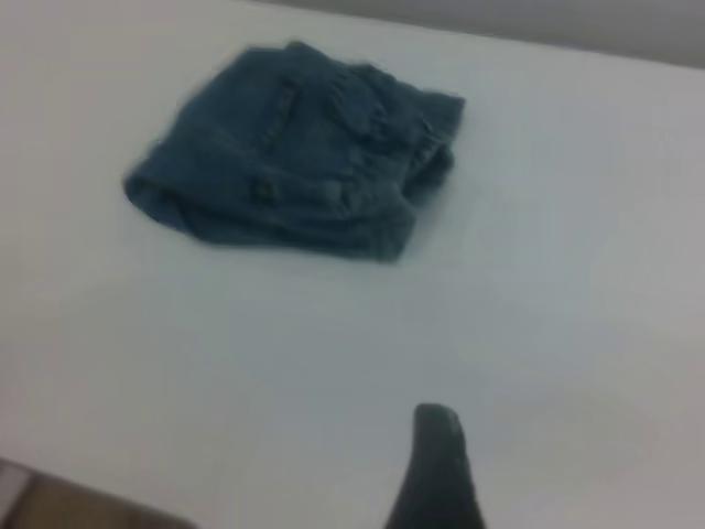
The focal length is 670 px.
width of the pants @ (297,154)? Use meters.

0.244 m

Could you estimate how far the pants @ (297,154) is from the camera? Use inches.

23.2 in

